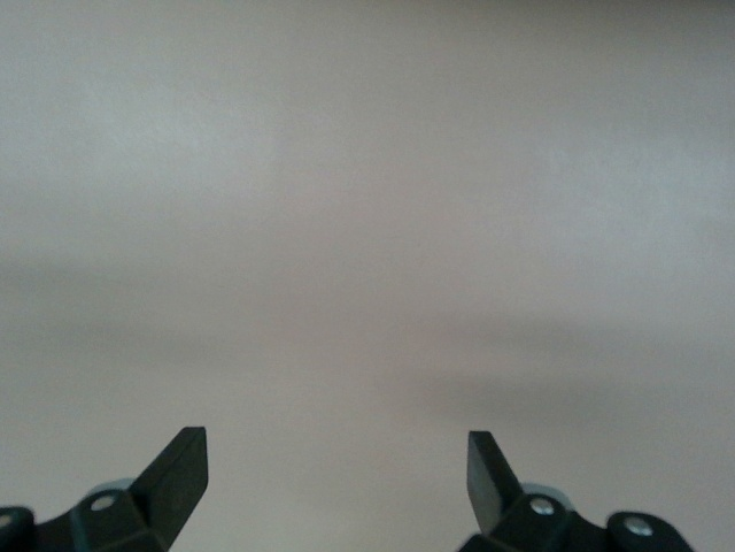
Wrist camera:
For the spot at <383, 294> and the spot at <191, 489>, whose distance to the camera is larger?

The spot at <383, 294>

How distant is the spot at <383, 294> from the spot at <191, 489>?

Approx. 13.9 in

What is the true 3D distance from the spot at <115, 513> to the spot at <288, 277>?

Approx. 15.0 in

